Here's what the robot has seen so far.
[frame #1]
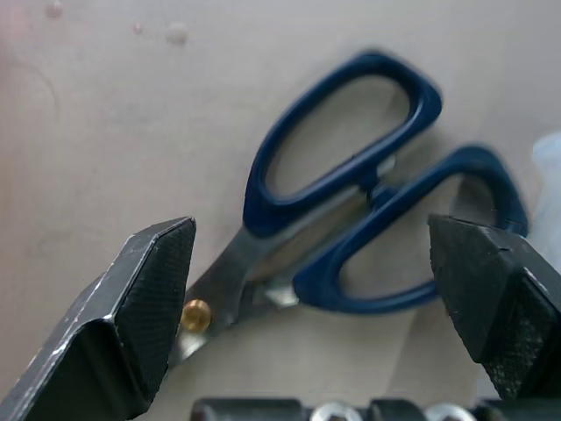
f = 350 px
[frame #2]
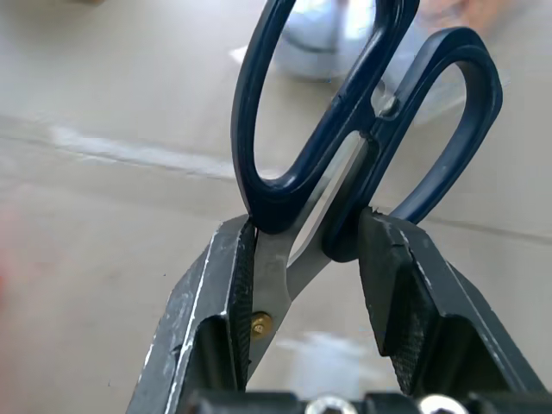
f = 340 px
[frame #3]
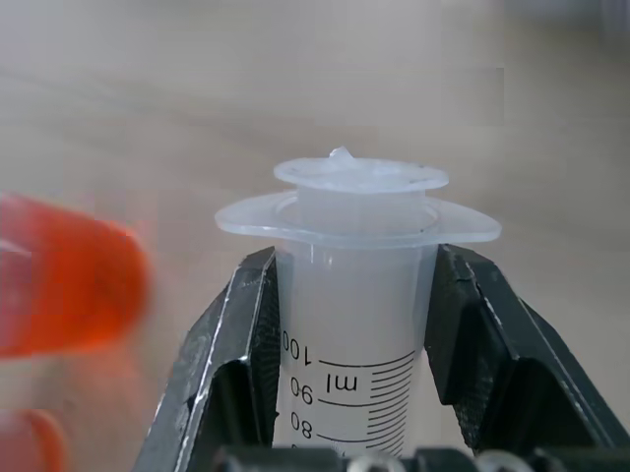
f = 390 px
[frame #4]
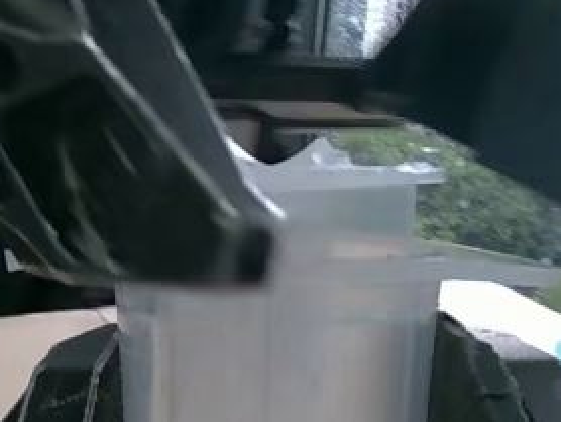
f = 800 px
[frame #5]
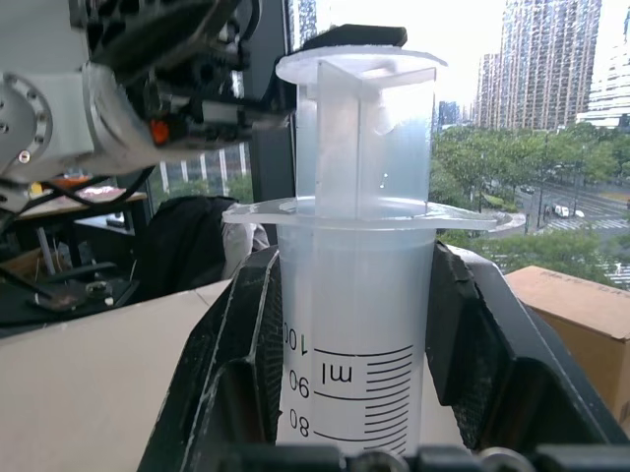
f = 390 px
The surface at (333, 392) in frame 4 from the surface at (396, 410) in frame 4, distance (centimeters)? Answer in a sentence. In the real scene, the surface at (333, 392) in frame 4 and the surface at (396, 410) in frame 4 are separated by 0.8 centimetres, point to point.
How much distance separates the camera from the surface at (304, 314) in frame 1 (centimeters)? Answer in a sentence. The camera is separated from the surface at (304, 314) in frame 1 by 11.4 centimetres.
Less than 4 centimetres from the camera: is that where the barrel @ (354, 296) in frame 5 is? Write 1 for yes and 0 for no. 0
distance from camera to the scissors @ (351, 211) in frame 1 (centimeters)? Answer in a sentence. The distance between the lens and the scissors @ (351, 211) in frame 1 is 11.5 centimetres.
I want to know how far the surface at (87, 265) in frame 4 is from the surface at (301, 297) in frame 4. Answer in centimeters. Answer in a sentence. The surface at (87, 265) in frame 4 and the surface at (301, 297) in frame 4 sit about 2.5 centimetres from each other.
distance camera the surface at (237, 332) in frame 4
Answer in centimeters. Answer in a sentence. The range from the camera to the surface at (237, 332) in frame 4 is 7.8 centimetres.
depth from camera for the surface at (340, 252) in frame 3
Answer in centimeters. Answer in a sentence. The camera sees the surface at (340, 252) in frame 3 at a depth of 7.6 centimetres.
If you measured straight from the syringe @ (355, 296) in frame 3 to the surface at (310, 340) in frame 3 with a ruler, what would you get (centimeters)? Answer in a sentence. Going straight from the syringe @ (355, 296) in frame 3 to the surface at (310, 340) in frame 3 covers 1.5 centimetres.
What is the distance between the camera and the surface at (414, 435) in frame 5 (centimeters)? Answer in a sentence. The estimated depth of the surface at (414, 435) in frame 5 from the camera is 9.1 centimetres.
